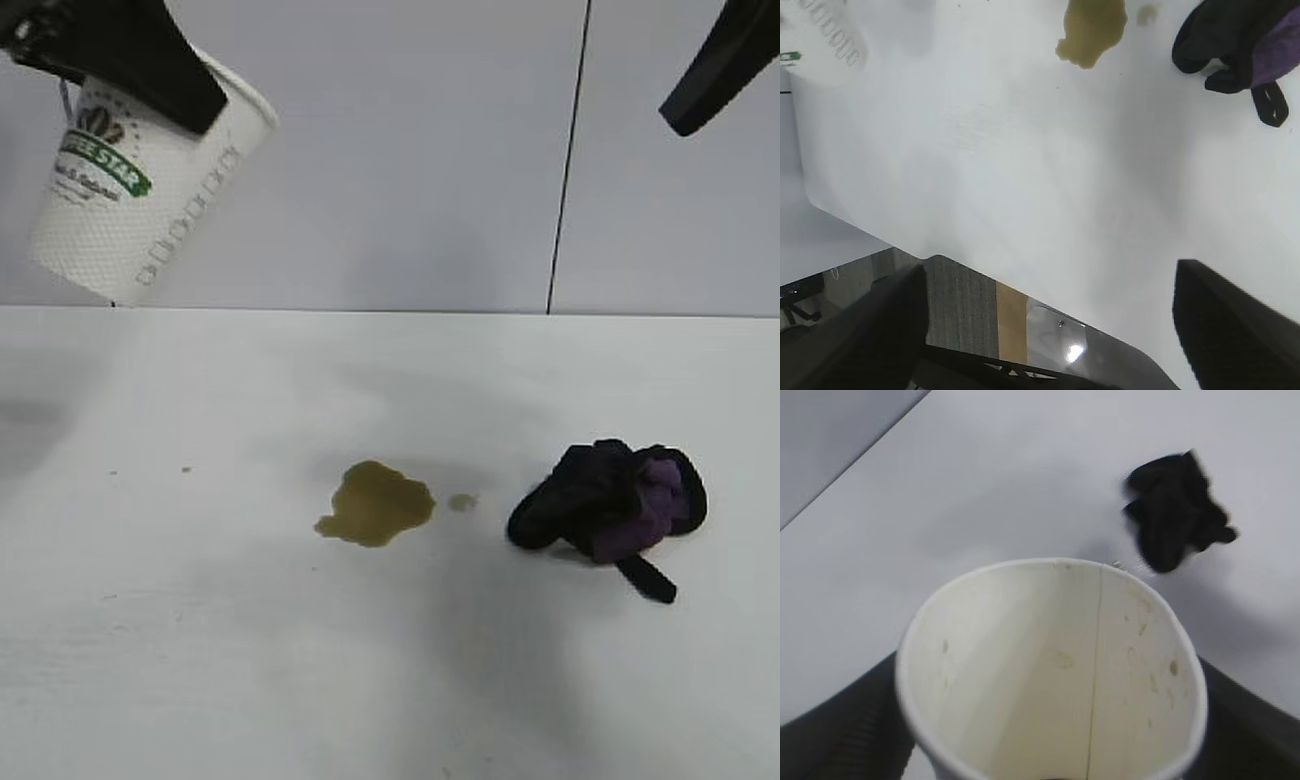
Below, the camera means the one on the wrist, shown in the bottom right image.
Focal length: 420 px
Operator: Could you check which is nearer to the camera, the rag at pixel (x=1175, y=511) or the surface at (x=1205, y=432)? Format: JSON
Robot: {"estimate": "rag at pixel (x=1175, y=511)"}
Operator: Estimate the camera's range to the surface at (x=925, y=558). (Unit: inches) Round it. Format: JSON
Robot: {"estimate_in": 17}
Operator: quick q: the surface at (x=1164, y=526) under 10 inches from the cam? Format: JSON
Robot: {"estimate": false}
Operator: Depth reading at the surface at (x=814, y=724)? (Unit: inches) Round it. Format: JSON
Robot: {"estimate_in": 3}
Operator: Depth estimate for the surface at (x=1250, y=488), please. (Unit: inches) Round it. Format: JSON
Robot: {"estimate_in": 17}
